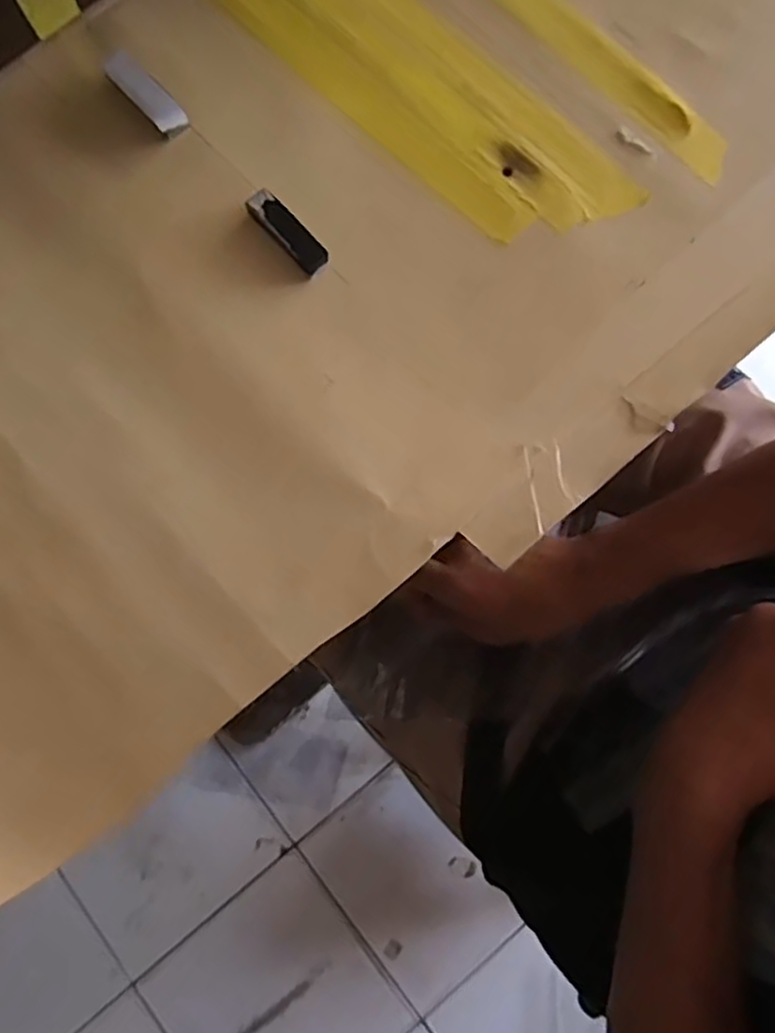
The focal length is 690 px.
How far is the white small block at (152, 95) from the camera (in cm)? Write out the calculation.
Edges: (110, 57), (182, 131)
True size ~ 4.0 cm
Size in pixels = sqrt((182 - 110)**2 + (131 - 57)**2) = 103 px
Depth = focal length * true size / size in pixels = 690 * 4.0 / 103 = 26.8 cm
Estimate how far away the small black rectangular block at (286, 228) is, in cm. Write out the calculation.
Edges: (254, 194), (322, 268)
True size ~ 3.7 cm
Size in pixels = sqrt((322 - 254)**2 + (268 - 194)**2) = 100 px
Depth = focal length * true size / size in pixels = 690 * 3.7 / 100 = 25.5 cm
